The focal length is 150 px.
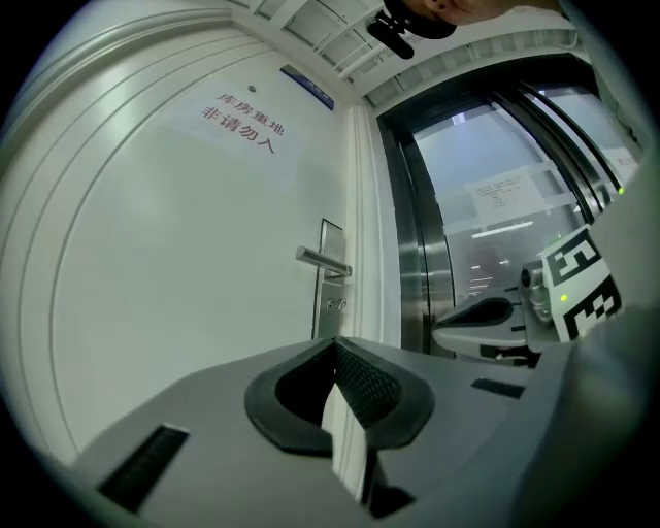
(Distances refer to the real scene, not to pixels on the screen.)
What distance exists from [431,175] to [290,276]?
879 millimetres

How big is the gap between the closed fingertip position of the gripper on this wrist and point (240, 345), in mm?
175

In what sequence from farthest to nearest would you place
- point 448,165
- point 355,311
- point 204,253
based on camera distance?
point 448,165, point 355,311, point 204,253

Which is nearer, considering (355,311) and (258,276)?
(258,276)

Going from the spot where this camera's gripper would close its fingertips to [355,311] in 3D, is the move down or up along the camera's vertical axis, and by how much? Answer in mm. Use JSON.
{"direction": "down", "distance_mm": 60}

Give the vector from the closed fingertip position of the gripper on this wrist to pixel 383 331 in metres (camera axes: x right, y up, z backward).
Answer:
(0.126, -0.120, -0.258)

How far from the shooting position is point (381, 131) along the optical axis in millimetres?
850

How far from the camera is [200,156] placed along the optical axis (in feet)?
0.59

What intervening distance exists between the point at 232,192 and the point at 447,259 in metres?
0.74

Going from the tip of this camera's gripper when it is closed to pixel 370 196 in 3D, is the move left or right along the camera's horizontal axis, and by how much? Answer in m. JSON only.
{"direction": "right", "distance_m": 0.123}

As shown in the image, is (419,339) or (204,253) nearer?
(204,253)

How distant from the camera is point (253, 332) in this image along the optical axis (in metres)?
0.21

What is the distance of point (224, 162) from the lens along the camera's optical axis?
0.687 ft

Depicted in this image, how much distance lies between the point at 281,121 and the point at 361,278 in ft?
1.51

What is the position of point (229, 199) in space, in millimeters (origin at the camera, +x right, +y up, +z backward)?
(-162, 103, -215)

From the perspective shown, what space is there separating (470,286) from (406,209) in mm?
425

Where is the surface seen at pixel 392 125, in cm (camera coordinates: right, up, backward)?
(43.9, 98.2, -84.9)

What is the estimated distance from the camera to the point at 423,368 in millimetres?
62

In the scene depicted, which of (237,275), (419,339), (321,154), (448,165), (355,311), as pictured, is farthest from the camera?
(448,165)

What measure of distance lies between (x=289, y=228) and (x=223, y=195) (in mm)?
130

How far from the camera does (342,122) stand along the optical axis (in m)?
0.55

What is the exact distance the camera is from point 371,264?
0.41 meters

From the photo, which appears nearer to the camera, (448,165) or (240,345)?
(240,345)

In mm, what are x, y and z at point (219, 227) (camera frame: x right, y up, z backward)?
(-165, 54, -200)

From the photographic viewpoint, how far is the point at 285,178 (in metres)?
0.30

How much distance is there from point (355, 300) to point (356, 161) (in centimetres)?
47.0

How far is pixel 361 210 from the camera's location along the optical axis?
439mm
